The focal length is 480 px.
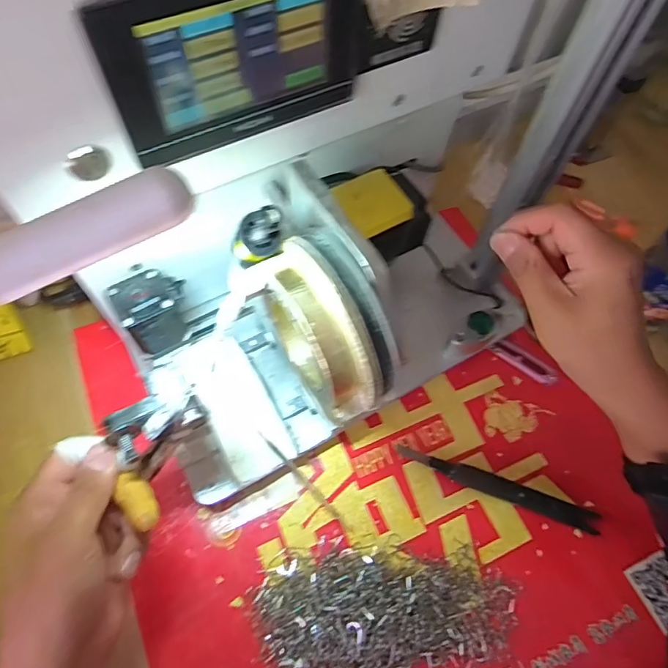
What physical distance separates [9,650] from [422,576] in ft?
0.883

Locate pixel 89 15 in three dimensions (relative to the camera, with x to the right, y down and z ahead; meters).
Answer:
(-0.099, -0.128, 0.193)

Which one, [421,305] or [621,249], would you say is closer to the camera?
[621,249]

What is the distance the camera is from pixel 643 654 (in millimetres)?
358

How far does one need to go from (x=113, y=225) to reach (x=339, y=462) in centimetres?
29.7

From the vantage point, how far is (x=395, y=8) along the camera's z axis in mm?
262

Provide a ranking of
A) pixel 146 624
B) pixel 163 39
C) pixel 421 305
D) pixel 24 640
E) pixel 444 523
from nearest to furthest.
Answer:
pixel 163 39 → pixel 24 640 → pixel 146 624 → pixel 444 523 → pixel 421 305

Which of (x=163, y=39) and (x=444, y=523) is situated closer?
(x=163, y=39)

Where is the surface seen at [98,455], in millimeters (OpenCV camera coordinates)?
(-147, 76, 298)

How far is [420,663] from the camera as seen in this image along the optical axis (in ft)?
1.140

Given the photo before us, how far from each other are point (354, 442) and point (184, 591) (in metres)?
0.176

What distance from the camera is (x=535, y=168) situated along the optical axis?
337 mm

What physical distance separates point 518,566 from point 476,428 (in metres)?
0.115

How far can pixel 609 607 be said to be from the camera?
371 mm

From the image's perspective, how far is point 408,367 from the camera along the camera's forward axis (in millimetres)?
445

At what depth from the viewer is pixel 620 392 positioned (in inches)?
12.31

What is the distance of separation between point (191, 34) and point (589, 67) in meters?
0.219

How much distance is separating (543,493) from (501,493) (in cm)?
3.8

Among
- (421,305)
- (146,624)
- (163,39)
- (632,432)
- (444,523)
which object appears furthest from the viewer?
(421,305)

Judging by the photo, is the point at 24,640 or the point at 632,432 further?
the point at 632,432

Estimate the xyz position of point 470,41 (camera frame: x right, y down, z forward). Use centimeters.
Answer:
(9.5, -20.4, 33.3)

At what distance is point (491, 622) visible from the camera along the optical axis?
0.362 m

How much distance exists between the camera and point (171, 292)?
0.360 m
